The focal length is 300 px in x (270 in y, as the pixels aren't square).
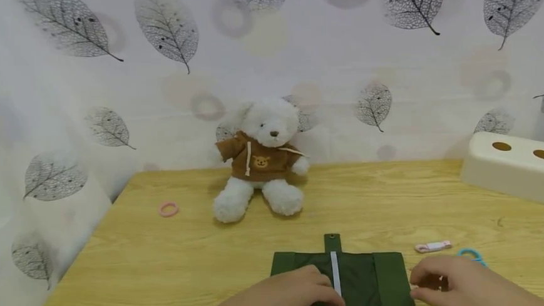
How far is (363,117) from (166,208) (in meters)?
0.483

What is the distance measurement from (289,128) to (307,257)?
0.276 metres

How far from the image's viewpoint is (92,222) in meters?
0.634

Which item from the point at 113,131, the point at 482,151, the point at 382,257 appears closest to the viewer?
the point at 382,257

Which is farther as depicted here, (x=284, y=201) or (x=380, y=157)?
(x=380, y=157)

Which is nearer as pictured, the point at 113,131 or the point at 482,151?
the point at 482,151

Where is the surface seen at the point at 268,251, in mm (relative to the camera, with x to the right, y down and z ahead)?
(-6, 200, 533)

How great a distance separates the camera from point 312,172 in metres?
0.702

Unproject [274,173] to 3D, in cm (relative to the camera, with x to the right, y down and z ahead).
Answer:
(0.6, 5.0, 63.7)

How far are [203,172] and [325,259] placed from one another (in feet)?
1.308

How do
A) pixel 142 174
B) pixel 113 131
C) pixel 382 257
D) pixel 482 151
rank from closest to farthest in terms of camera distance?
pixel 382 257
pixel 482 151
pixel 113 131
pixel 142 174

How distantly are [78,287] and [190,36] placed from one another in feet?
1.709

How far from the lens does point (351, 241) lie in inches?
20.88

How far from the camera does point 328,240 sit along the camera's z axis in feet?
1.752

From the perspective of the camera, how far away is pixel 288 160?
63.7 centimetres

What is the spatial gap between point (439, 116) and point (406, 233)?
29.0 centimetres

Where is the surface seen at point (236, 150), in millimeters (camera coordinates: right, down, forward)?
(-73, -4, 616)

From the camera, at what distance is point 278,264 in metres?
0.507

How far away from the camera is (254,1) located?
51.5 centimetres

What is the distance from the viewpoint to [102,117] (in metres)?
0.669

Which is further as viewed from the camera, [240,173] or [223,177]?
[223,177]

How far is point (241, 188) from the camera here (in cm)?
59.6

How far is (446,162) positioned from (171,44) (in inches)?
25.77
